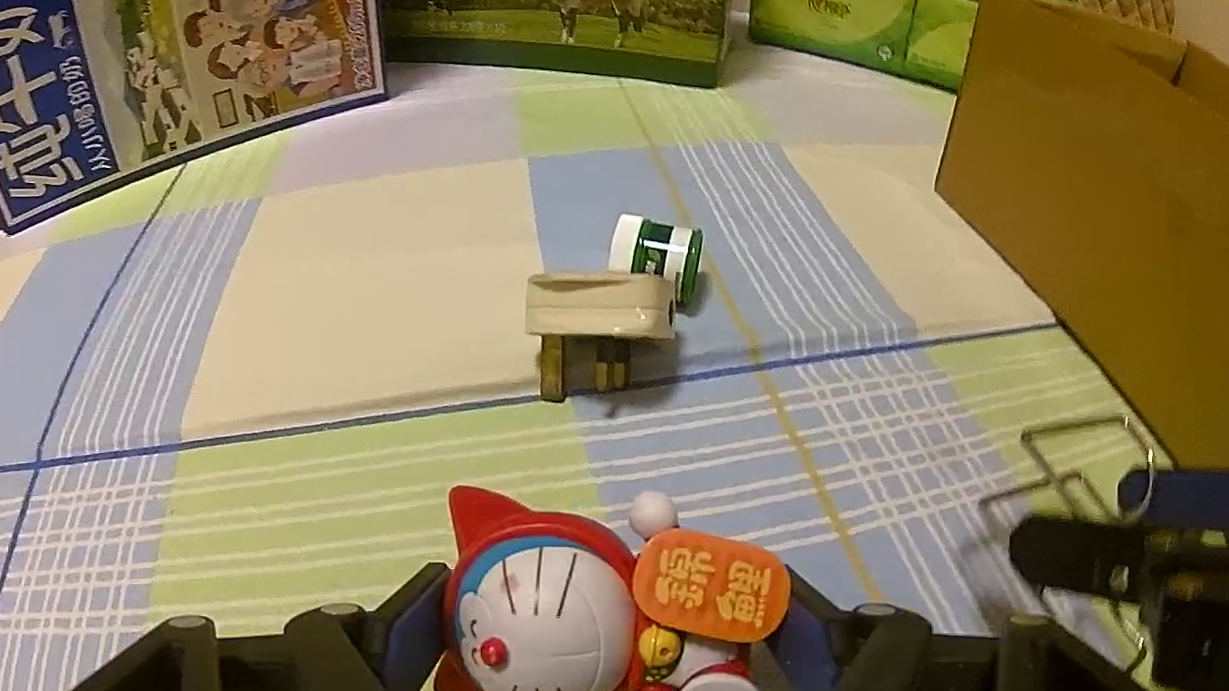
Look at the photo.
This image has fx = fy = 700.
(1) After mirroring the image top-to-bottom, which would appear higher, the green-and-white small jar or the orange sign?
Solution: the orange sign
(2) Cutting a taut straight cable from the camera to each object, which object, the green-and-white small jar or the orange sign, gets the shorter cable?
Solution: the orange sign
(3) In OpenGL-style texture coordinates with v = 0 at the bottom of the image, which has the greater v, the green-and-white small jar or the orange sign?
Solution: the green-and-white small jar
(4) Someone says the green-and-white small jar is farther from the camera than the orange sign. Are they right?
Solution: yes
